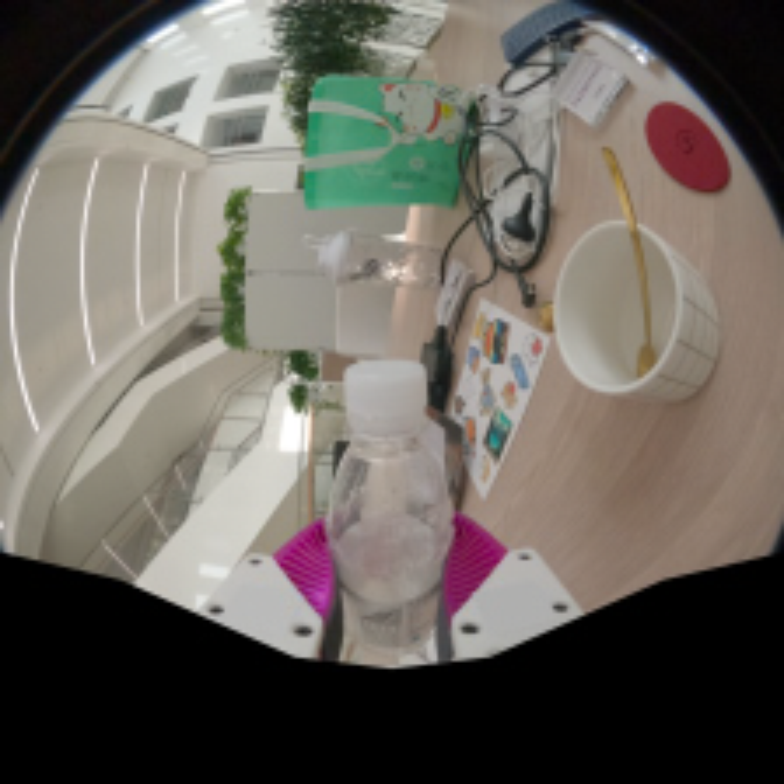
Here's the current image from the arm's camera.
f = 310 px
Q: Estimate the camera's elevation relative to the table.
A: 194 millimeters.
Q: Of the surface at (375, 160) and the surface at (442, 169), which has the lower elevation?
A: The surface at (442, 169).
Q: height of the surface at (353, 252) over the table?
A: 154 millimeters.
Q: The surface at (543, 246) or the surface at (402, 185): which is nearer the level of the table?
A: The surface at (543, 246).
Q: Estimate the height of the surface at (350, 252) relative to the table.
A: 158 millimeters.
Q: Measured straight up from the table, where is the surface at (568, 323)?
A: 72 millimeters.
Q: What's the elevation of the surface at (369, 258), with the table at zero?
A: 129 millimeters.
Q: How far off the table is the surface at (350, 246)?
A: 159 millimeters.
